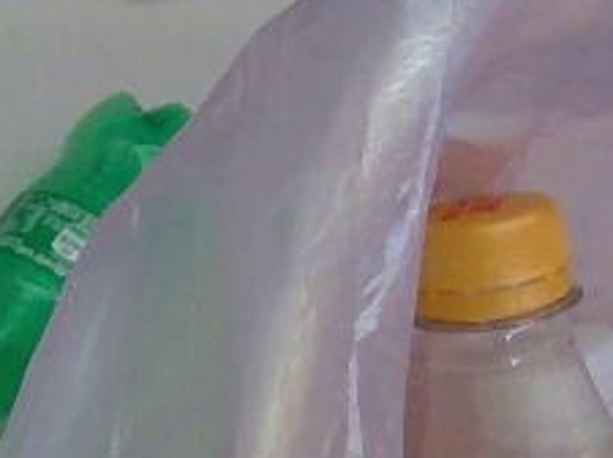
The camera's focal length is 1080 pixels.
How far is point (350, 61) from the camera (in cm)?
11.1
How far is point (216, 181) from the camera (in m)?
0.12
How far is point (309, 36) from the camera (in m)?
0.12
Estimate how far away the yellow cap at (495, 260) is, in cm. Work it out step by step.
Real size: about 2.4 cm
Edge pixels: (495, 194), (495, 320)
Size in the image = 320 - 194 = 126 px
Distance from the camera = focal length * real size / size in the image = 1080 * 2.4 / 126 = 20.6 cm
